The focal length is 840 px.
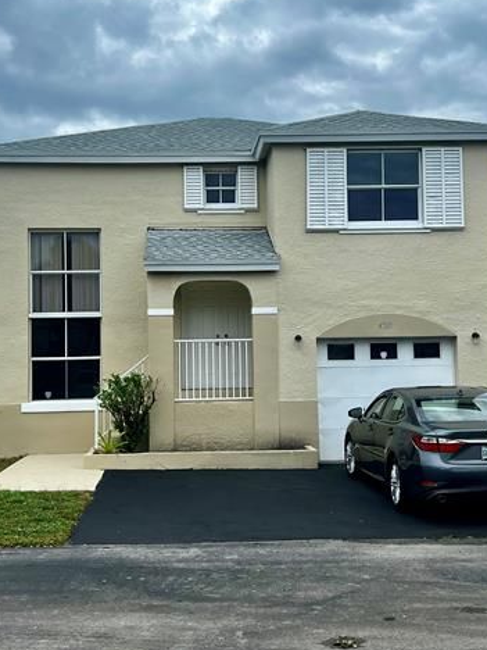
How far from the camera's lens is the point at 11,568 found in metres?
7.71

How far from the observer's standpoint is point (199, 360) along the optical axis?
15082mm

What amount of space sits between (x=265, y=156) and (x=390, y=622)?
11414mm

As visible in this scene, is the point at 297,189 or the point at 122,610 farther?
the point at 297,189

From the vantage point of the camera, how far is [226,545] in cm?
867

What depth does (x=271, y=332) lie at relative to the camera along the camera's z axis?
14.9 metres

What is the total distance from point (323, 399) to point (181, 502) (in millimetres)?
4838

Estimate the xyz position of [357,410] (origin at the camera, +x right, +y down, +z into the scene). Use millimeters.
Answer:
(1727, 1294, 12773)

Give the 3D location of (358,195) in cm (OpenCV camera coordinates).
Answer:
(211, -238, 1537)

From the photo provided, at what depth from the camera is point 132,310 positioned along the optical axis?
53.7 ft

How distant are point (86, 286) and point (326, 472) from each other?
6101mm

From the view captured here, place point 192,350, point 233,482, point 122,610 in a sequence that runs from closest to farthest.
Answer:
point 122,610 < point 233,482 < point 192,350

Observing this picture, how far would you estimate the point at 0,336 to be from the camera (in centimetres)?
1607

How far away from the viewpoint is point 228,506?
1077cm

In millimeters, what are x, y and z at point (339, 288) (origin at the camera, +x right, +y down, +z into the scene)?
(1728, -665, 15148)

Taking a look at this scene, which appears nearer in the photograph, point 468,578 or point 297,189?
point 468,578

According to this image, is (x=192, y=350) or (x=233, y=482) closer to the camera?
(x=233, y=482)

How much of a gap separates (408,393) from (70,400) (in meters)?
7.55

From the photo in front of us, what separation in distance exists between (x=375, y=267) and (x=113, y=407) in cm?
529

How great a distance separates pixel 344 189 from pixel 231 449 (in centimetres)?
508

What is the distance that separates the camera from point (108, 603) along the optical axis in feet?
21.8

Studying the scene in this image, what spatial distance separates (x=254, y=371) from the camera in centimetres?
1481

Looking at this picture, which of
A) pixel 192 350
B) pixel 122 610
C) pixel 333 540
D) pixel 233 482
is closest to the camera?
pixel 122 610
